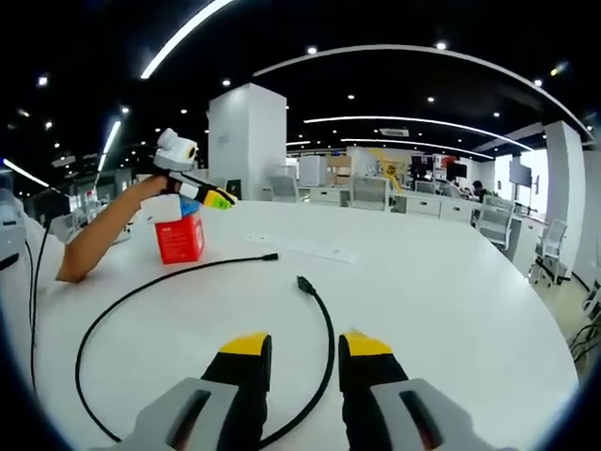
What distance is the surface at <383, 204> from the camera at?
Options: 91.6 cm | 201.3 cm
201.3 cm
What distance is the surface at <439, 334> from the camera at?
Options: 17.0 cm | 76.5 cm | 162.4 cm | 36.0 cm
17.0 cm
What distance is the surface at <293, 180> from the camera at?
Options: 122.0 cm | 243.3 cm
243.3 cm
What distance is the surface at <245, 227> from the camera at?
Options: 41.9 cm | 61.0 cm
61.0 cm
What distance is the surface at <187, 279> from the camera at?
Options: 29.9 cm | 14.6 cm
29.9 cm
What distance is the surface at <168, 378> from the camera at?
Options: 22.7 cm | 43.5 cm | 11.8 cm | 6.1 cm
11.8 cm
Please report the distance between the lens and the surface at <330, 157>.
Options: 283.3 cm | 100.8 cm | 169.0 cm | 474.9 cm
283.3 cm
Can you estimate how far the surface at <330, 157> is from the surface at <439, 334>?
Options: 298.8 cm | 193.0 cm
298.8 cm
